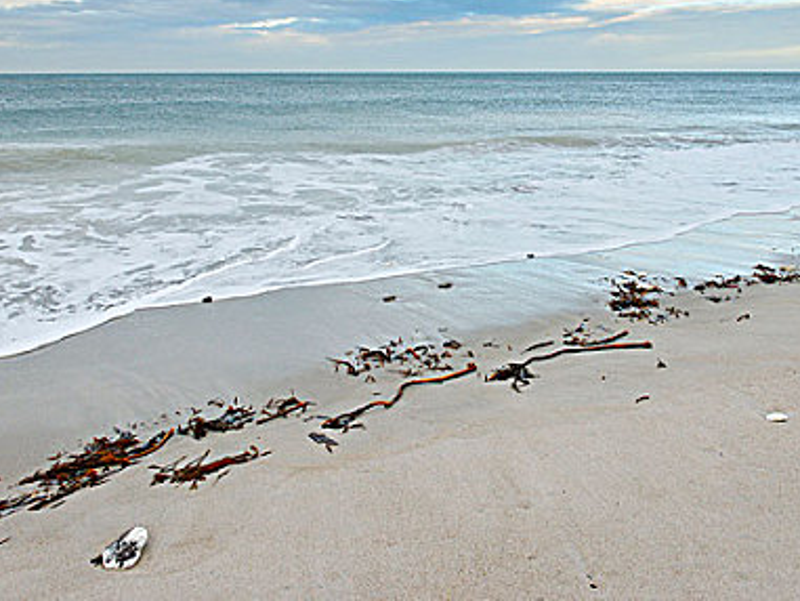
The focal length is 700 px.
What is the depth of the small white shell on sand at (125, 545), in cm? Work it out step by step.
Endpoints: (103, 567), (148, 532)
Physical span ≈ 19.9 cm
Apparent span = sqrt((148 - 103)^2 + (567 - 532)^2) = 57 px
Depth = focal length * physical span / apparent span = 700 * 19.9 / 57 = 244.4 cm
